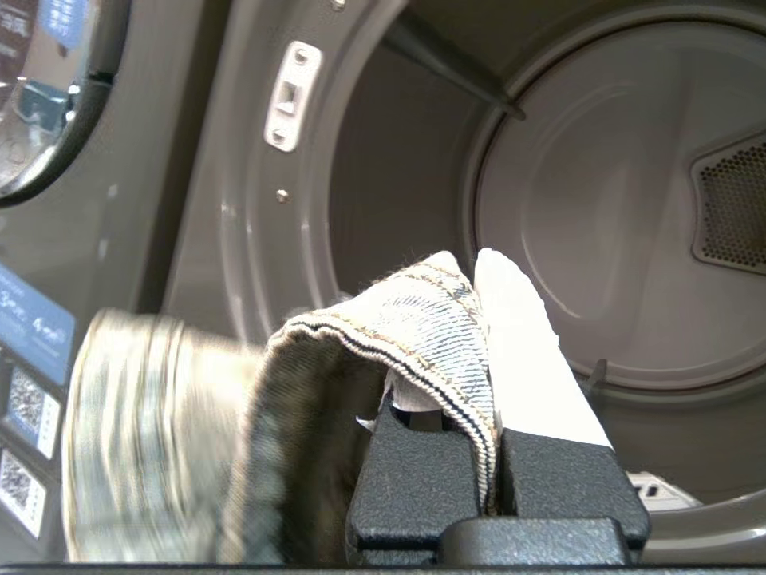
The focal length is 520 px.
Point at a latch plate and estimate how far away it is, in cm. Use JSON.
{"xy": [289, 96], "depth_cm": 39.9}
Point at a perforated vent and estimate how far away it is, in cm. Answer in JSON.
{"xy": [760, 200], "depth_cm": 78.3}
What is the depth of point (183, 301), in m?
0.468
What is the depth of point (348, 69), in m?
0.382
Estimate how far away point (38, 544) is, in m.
0.674
